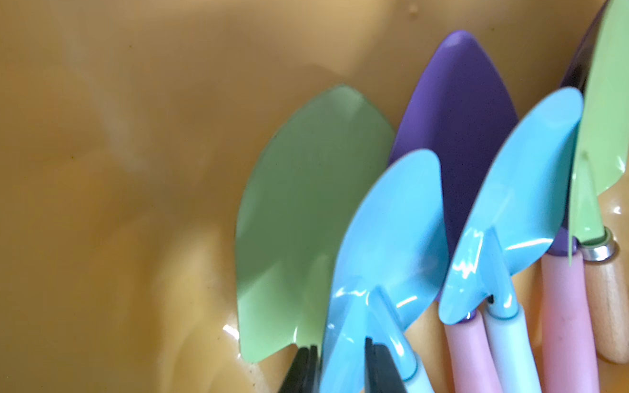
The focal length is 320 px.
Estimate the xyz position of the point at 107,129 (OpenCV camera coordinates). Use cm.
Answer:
(-6.0, -1.8, 9.7)

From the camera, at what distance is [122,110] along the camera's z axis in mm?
97

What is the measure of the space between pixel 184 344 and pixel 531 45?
0.570ft

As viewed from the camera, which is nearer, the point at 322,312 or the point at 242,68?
the point at 242,68

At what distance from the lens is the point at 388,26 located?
0.109m

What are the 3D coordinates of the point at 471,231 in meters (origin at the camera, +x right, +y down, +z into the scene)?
(0.058, 0.012, 0.114)

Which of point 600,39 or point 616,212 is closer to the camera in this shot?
point 600,39

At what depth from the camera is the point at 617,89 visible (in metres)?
0.121

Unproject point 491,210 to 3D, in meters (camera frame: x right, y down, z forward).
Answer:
(0.066, 0.005, 0.114)

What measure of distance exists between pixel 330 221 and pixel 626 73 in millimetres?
132

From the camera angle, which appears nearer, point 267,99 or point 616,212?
point 267,99

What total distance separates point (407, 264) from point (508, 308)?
0.064 metres

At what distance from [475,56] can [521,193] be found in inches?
2.01

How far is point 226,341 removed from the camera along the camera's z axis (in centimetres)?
13.2

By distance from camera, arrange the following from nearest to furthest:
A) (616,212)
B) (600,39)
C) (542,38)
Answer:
(600,39)
(542,38)
(616,212)

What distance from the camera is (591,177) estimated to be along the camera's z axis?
0.137 m

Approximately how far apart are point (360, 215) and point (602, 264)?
5.91 inches

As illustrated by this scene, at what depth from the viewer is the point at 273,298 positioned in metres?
0.128

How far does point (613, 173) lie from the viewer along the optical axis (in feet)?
0.489

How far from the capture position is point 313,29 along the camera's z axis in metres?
0.103

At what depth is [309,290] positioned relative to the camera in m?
0.131

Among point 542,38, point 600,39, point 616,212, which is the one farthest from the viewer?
point 616,212

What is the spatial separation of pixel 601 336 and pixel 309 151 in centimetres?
19.0
